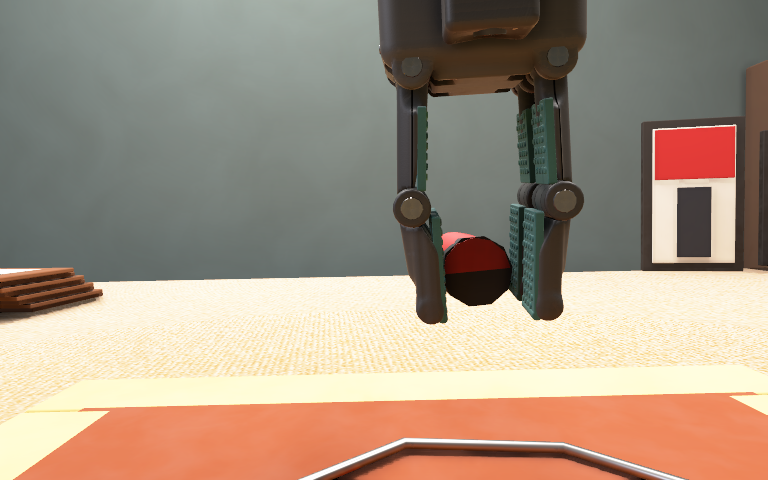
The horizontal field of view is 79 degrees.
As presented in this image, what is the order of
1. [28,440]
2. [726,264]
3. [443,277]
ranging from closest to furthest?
[443,277] < [28,440] < [726,264]

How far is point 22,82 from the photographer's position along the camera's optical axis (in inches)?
81.80

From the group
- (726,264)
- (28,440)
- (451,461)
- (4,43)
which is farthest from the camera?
(4,43)

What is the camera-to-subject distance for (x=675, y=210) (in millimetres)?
1527

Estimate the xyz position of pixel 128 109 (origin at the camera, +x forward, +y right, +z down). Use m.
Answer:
(2.088, -1.151, -0.588)

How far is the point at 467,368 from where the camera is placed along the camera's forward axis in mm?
581

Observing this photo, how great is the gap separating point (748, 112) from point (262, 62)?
7.246 feet

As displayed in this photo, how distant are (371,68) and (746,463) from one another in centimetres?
203.3

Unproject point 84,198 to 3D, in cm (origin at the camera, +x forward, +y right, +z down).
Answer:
(210.2, -135.8, -18.8)

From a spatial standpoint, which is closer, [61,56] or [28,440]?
[28,440]

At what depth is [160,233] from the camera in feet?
6.93

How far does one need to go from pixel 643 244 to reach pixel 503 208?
0.68 m

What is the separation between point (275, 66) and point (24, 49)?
1.12m

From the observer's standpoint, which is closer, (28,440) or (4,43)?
(28,440)

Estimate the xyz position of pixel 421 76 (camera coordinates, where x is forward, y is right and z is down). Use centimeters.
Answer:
(18.3, 1.5, -6.4)

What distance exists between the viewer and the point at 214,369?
0.60 m

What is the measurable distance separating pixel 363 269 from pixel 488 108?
3.047 feet

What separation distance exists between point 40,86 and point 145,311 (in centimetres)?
170.3

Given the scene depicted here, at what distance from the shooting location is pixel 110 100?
2086 mm

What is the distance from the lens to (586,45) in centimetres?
210.2

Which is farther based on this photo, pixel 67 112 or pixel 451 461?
pixel 67 112

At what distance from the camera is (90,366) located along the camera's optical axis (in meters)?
0.62

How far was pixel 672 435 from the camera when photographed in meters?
0.35
